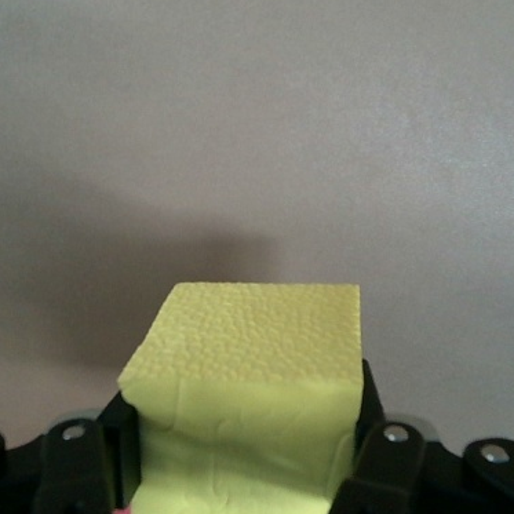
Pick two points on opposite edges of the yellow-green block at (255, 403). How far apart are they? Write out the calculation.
True size ≈ 5.2 cm
Opposite edges: (132, 403), (358, 403)
Size in the image = 358 − 132 = 226 px
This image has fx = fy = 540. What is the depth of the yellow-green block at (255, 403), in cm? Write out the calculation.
Depth = focal length × true size / size in the image = 540 × 5.2 / 226 = 12.4 cm
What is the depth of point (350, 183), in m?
0.227
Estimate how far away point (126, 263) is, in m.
0.220
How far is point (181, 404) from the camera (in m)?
0.121
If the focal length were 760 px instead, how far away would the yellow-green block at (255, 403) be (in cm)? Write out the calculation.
Depth = focal length × true size / size in the image = 760 × 5.2 / 226 = 17.5 cm
